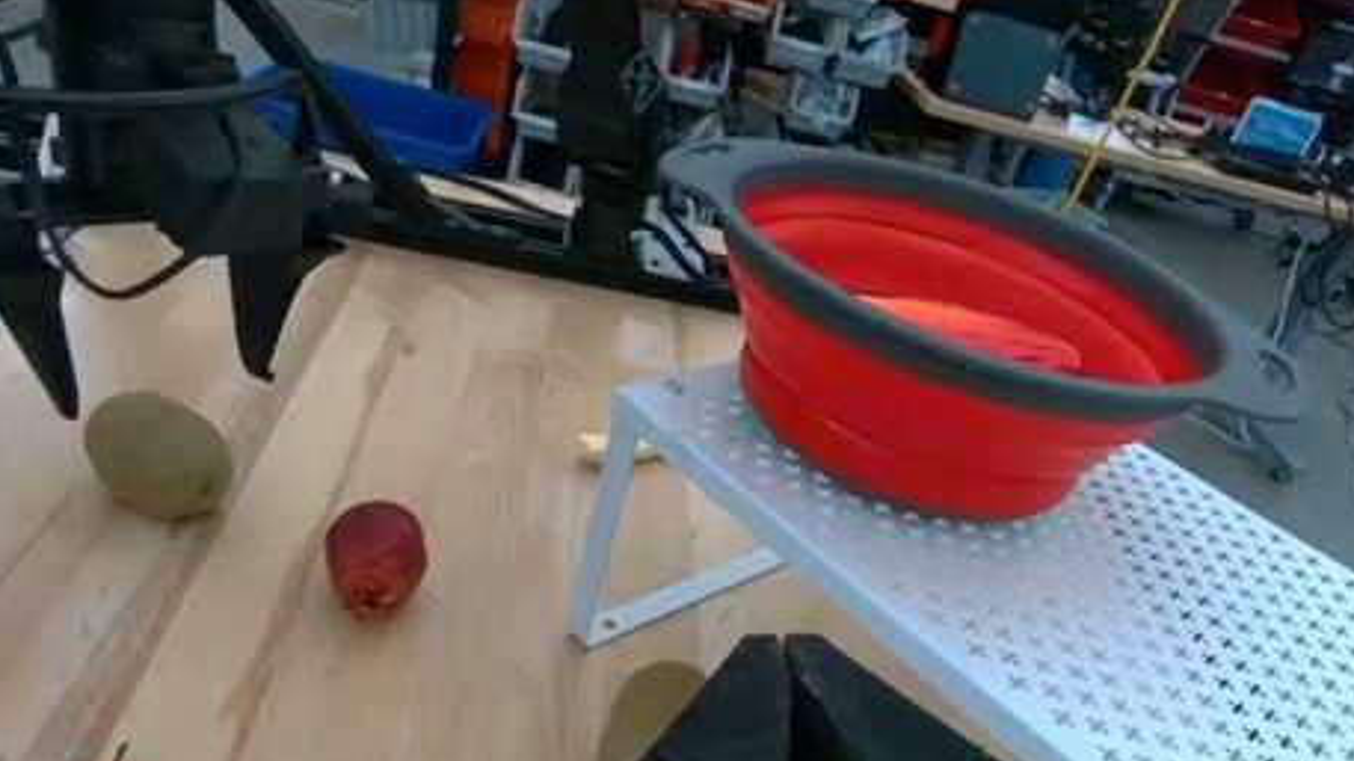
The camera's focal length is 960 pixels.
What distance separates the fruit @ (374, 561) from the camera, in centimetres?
~41.4 cm
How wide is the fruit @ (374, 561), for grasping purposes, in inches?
~1.6 in
